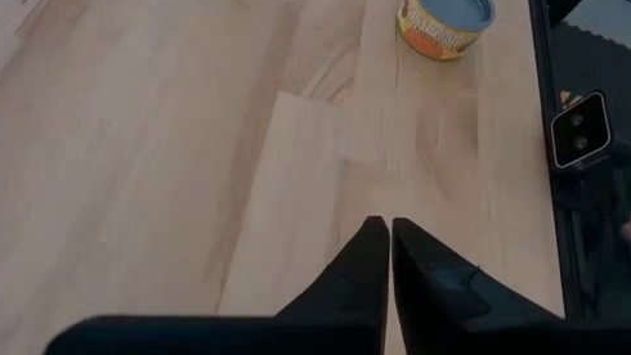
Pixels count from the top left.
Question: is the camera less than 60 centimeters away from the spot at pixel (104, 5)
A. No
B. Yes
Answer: B. Yes

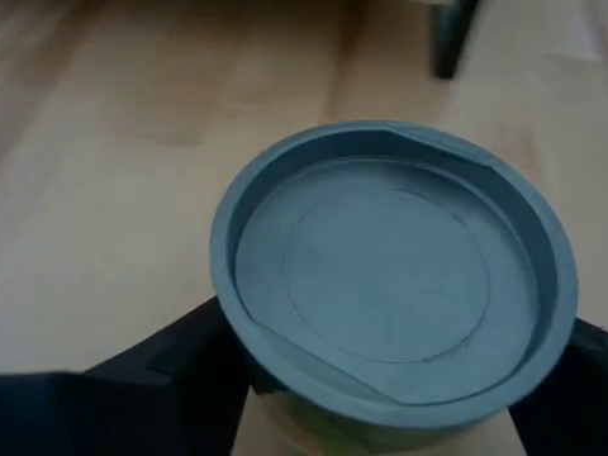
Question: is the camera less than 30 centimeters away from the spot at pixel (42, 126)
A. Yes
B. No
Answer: A. Yes

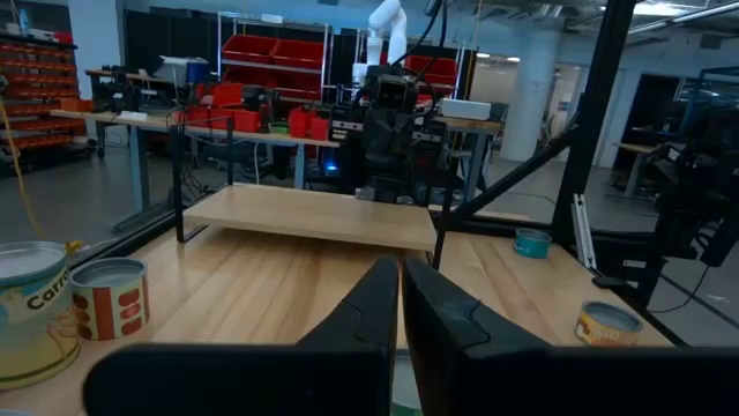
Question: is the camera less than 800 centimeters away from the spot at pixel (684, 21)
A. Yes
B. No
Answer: A. Yes

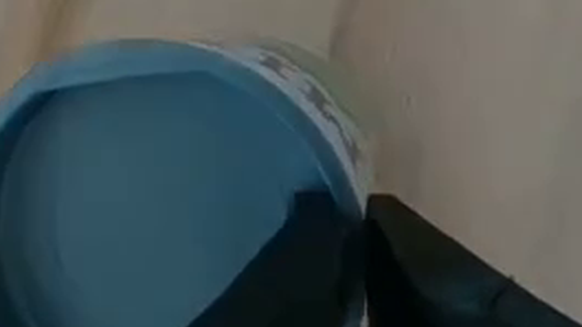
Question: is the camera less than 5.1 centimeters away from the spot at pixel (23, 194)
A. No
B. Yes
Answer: A. No

